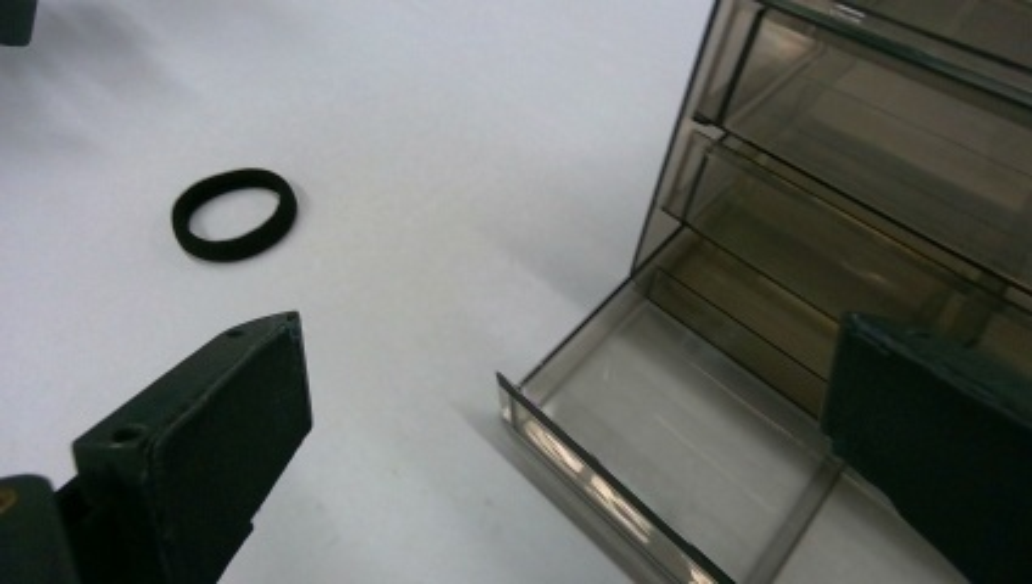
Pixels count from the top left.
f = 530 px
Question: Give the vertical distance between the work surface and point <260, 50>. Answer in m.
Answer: 0.000 m

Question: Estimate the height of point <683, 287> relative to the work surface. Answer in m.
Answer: 0.019 m

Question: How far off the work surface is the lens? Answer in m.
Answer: 0.154 m

